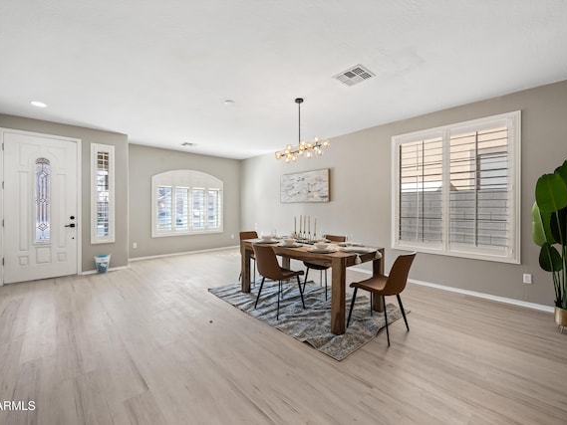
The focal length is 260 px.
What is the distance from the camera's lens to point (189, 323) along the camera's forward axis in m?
2.85

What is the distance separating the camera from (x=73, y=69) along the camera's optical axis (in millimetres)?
2836

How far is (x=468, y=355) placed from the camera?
7.43 feet

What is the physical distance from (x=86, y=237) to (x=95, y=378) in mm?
3809

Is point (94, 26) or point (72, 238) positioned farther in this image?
point (72, 238)

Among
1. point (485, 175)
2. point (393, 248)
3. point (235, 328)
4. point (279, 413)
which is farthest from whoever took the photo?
point (393, 248)

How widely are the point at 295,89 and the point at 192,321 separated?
302 centimetres

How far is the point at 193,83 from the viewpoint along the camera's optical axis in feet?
10.4

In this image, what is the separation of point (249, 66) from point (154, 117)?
7.86 feet

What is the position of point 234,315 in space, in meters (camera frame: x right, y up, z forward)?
(-0.57, -1.20, 3.09)

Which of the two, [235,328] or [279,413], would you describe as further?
[235,328]

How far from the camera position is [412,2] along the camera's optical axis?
6.37ft

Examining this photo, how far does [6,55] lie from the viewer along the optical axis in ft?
8.51

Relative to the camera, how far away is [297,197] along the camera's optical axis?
21.0 feet

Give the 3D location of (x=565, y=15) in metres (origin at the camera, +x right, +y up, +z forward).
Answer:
(2.21, 1.55, 2.07)

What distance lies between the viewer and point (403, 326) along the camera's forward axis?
9.17 ft

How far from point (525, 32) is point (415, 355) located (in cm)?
292

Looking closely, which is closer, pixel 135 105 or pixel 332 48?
pixel 332 48

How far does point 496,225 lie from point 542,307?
1.07 metres

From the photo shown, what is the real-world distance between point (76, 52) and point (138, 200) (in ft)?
13.9

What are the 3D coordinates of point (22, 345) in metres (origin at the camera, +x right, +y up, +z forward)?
(-2.37, -1.21, 2.39)

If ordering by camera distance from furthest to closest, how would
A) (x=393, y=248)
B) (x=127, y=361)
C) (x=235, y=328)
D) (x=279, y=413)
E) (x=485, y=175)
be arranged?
(x=393, y=248), (x=485, y=175), (x=235, y=328), (x=127, y=361), (x=279, y=413)

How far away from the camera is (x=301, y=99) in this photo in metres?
3.63
